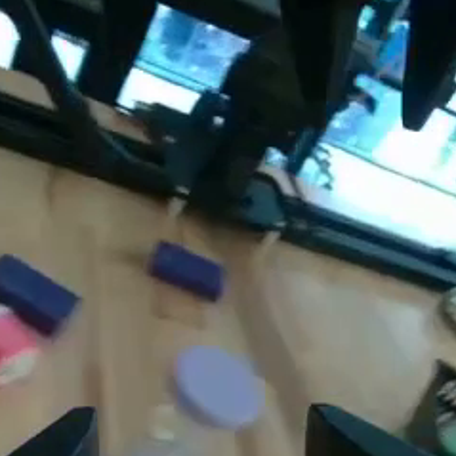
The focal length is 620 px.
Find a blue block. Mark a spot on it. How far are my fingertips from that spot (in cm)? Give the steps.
Where the fingertips would meet: pixel (216, 425), depth ≈ 10.9 cm
Blue block: pixel (178, 266), depth ≈ 49.7 cm
Forward = object depth - fingertip depth = 49.7 - 10.9 = 38.8 cm
Right of the fingertips ≈ 0.7 cm
Down from the fingertips ≈ -6.2 cm
Distance = √(forward² + right² + down²) = √(38.8² + 0.7² + (-6.2)²) = 39.3 cm
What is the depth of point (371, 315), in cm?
60.7
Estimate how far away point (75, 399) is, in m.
0.368
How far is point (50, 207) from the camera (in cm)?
51.1
